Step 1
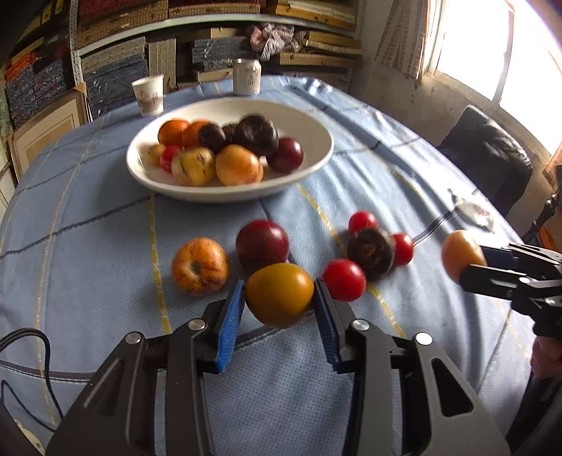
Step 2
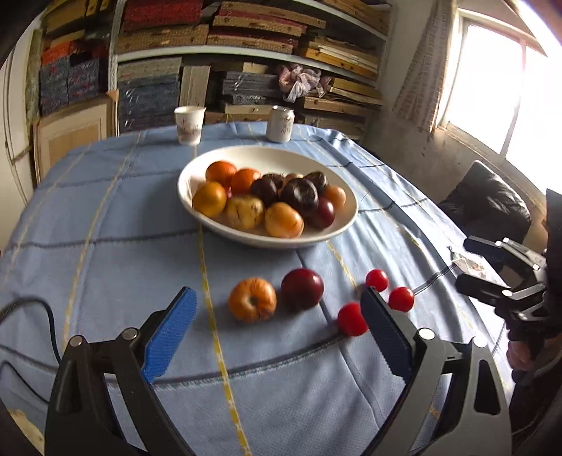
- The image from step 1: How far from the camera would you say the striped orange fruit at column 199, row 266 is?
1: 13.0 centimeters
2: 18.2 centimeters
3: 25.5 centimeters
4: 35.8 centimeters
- 1
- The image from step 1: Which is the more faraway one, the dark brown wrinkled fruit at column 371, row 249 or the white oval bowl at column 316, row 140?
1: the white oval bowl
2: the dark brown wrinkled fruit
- 1
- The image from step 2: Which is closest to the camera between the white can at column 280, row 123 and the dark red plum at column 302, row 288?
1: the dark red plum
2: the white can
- 1
